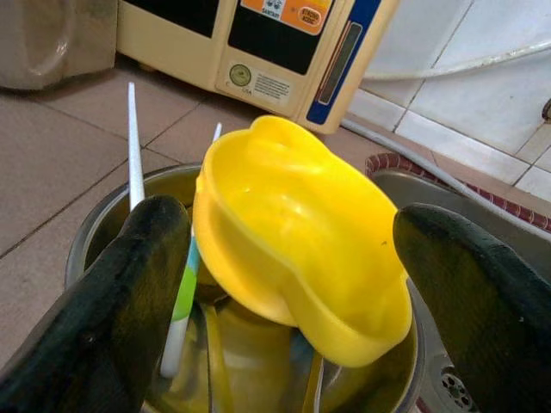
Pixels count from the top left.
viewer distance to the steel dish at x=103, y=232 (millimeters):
152
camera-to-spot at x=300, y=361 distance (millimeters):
153
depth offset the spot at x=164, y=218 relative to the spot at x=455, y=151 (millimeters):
-391
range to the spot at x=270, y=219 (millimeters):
192
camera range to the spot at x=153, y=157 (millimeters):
244
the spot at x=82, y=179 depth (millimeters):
202
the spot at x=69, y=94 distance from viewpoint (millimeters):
262
